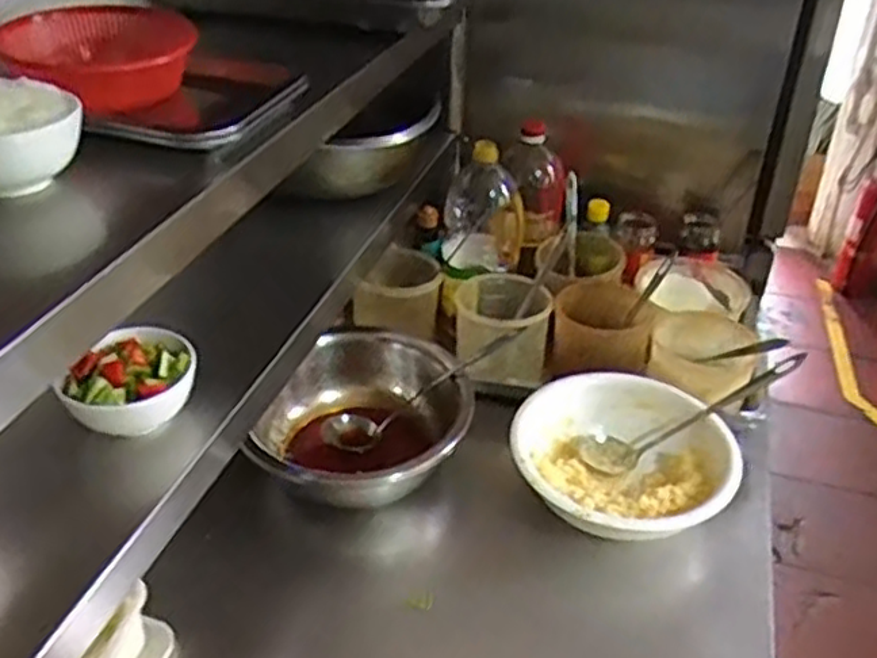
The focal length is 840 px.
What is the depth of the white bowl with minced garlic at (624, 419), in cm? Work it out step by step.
Opposite edges: (510, 453), (742, 453)
Real size: about 26.5 cm
Size in pixels = 742 - 510 = 232 px
Distance = focal length * real size / size in pixels = 840 * 26.5 / 232 = 95.9 cm
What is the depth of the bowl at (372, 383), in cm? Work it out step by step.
Opposite edges: (424, 340), (307, 497)
Real size: about 23.4 cm
Size in pixels = sqrt((424 - 307)^2 + (497 - 340)^2) = 196 px
Distance = focal length * real size / size in pixels = 840 * 23.4 / 196 = 100.3 cm
